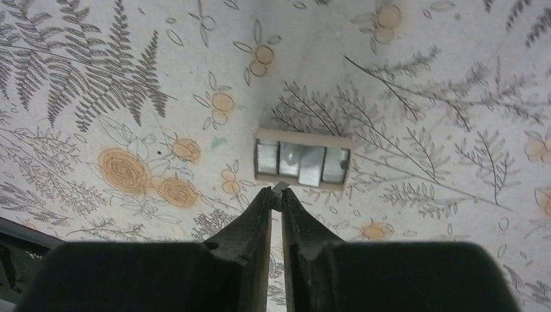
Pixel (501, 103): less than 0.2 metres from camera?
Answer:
yes
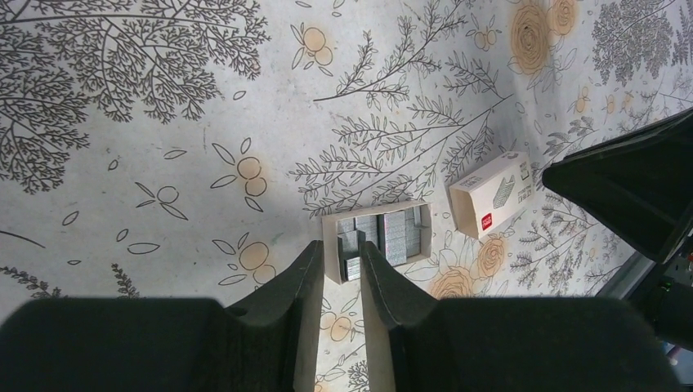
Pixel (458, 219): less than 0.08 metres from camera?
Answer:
no
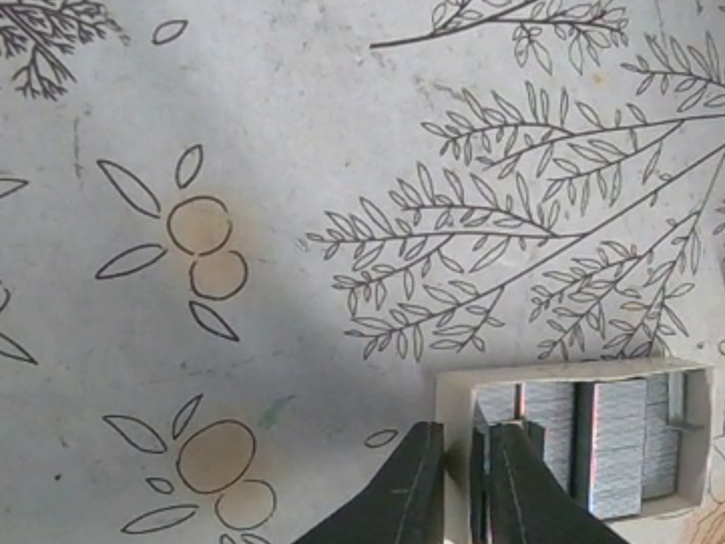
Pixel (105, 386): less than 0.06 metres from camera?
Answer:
no
